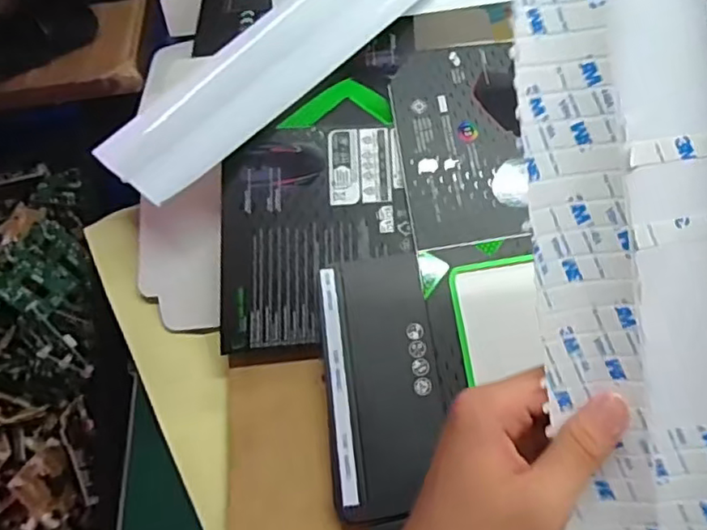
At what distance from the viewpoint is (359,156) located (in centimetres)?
43.3

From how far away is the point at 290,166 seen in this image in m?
0.434

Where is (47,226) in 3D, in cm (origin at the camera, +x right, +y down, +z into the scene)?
(-28.2, -3.9, 61.6)

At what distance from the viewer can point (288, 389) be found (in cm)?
41.8

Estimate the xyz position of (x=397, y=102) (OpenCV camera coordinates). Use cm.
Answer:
(3.2, -12.0, 43.7)

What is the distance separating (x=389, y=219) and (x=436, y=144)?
0.065 m

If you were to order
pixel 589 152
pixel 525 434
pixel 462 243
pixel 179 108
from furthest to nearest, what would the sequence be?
pixel 179 108
pixel 462 243
pixel 525 434
pixel 589 152

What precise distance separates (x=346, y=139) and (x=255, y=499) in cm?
24.2

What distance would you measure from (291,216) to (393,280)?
0.085 metres

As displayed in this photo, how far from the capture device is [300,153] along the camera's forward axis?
43.4cm

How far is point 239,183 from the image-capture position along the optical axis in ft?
1.432

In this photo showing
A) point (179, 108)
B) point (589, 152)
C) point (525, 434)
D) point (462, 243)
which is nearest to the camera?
point (589, 152)

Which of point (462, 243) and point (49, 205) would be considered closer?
point (462, 243)

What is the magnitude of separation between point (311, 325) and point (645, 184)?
0.241 m

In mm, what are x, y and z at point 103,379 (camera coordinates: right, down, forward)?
(-205, 94, 554)

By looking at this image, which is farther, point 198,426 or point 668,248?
point 198,426

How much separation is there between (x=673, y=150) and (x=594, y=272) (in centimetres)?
6.4

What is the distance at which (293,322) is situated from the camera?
418 mm

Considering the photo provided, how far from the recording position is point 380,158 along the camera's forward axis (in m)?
0.432

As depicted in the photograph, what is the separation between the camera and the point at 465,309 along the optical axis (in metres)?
0.392

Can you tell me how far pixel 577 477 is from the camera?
253mm

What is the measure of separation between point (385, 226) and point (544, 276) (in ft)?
0.588

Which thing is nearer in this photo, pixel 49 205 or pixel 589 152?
pixel 589 152
